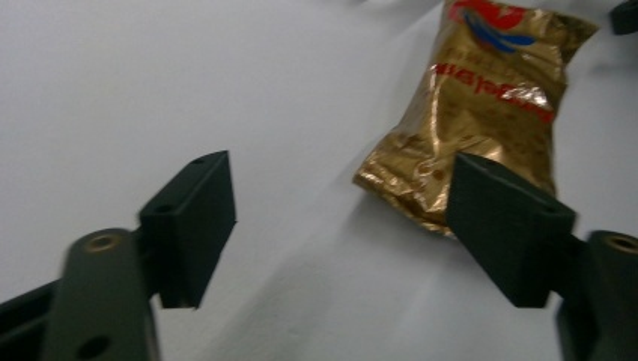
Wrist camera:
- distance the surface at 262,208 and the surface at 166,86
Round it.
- 12cm.
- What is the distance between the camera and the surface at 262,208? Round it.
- 16cm.
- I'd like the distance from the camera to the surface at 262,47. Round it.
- 24cm.
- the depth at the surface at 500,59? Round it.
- 18cm.
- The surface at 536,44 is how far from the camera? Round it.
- 19cm.
